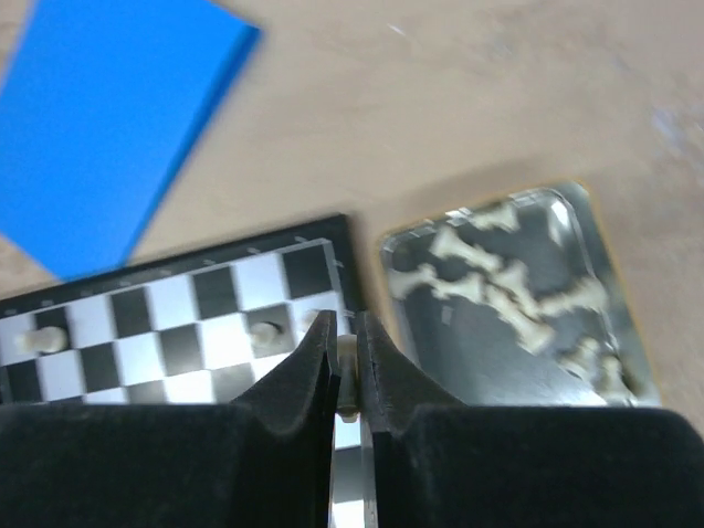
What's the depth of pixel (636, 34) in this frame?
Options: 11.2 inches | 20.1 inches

11.2 inches

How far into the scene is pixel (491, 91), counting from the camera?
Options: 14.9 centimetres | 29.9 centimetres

29.9 centimetres

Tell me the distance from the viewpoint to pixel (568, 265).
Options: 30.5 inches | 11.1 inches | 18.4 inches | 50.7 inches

11.1 inches

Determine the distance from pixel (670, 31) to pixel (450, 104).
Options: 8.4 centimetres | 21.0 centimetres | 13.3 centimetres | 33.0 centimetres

13.3 centimetres

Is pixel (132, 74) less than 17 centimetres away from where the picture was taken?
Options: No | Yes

No

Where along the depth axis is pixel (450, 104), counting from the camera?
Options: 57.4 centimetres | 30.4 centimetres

30.4 centimetres

